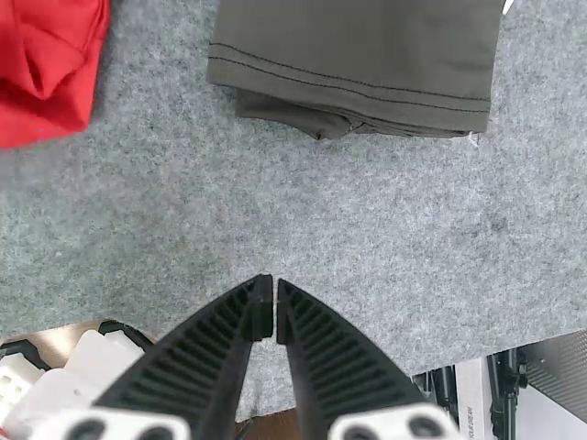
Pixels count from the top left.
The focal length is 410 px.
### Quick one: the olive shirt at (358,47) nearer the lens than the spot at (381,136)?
Yes

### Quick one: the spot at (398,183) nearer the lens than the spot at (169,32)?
No

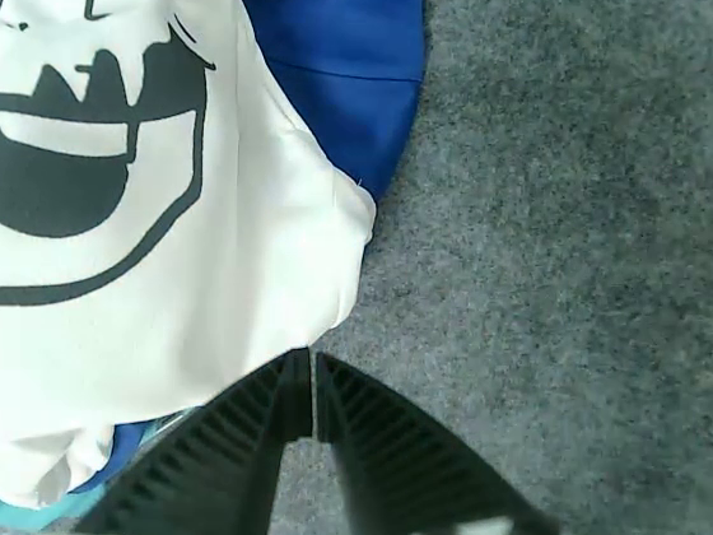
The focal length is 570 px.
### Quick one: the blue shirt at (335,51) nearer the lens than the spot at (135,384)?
No

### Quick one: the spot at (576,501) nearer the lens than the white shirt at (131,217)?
No

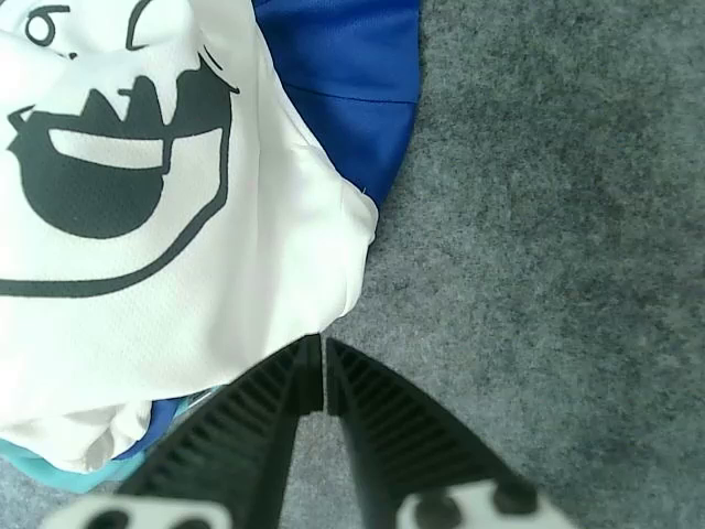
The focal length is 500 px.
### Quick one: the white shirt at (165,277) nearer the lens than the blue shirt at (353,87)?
Yes

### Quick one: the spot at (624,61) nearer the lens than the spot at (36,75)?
No

